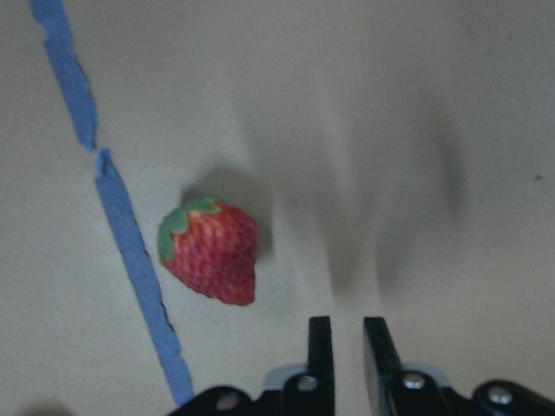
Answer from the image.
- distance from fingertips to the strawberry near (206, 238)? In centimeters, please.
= 6.4
